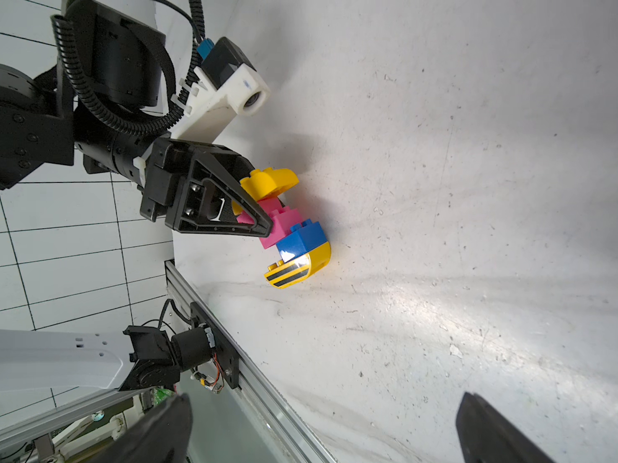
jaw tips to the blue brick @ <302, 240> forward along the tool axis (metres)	0.155
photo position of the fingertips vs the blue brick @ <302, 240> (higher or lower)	lower
